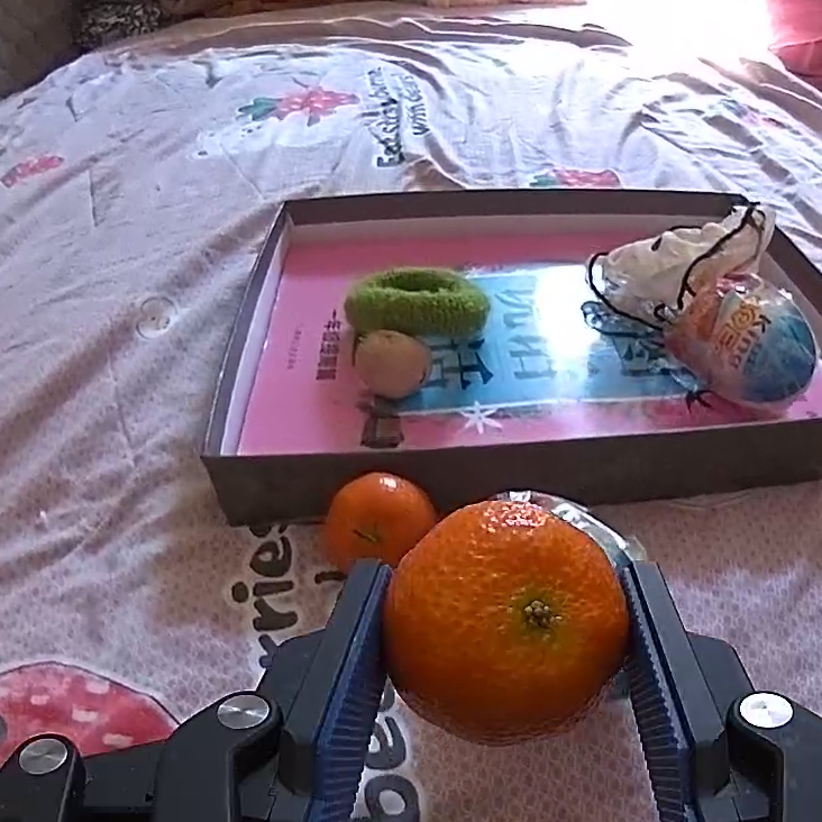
[request] If fog creeps into the image from the bottom edge, which of the tangerine located at (508, 614) or the green hair scrunchie is swallowed first?
[reply] the tangerine
[request] After mirroring the image top-to-bottom, which would appear higher, the green hair scrunchie or the tangerine located at (508, 614)?
[reply] the tangerine
[request] Switching sharp focus from the green hair scrunchie to the tangerine located at (508, 614), should the focus distance move nearer or farther?
[reply] nearer
